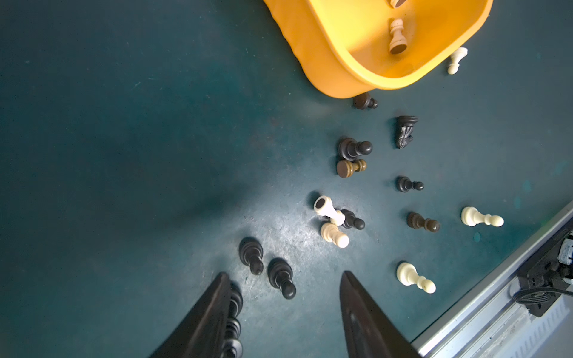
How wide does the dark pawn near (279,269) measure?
1.9 cm
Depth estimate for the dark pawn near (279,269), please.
16.6 cm
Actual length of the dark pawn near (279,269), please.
3.1 cm
